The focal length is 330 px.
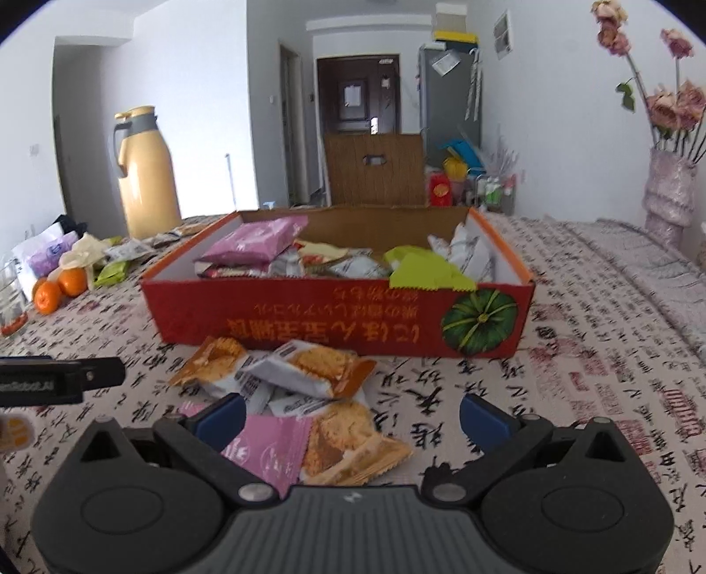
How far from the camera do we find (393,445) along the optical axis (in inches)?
6.74

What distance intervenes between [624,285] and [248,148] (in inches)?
111.83

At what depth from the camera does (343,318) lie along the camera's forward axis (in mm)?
241

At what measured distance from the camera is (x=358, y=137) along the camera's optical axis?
3.644 ft

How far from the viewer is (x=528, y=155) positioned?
1496 millimetres

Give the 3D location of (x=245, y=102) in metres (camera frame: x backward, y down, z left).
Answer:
(-2.220, -1.824, 0.917)

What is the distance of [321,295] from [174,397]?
0.14 meters

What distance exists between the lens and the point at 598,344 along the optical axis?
0.835 feet

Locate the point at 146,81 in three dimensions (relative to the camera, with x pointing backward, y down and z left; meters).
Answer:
(-2.061, -2.316, 2.025)

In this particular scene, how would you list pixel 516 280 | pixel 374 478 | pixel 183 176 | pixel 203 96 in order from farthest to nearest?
pixel 183 176
pixel 203 96
pixel 516 280
pixel 374 478

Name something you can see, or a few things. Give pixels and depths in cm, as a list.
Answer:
- green packet (424,270): 21.9 cm
- red cardboard box (340,327): 24.6 cm
- pink packet (256,241): 26.4 cm

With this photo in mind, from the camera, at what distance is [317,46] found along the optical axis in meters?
3.43

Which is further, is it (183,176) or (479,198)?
(183,176)

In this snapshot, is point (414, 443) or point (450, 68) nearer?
point (414, 443)

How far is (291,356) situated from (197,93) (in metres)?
3.12

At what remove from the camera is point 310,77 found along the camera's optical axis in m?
3.58

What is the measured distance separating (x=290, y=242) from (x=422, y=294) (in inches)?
5.46

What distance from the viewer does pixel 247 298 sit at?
9.39 inches
